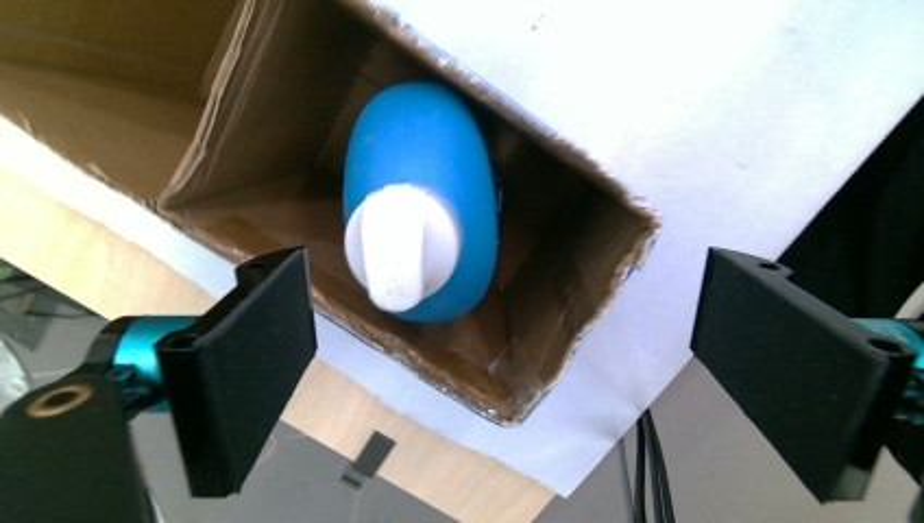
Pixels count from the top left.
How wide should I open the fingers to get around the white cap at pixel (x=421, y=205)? Somewhere near 3.2 cm.
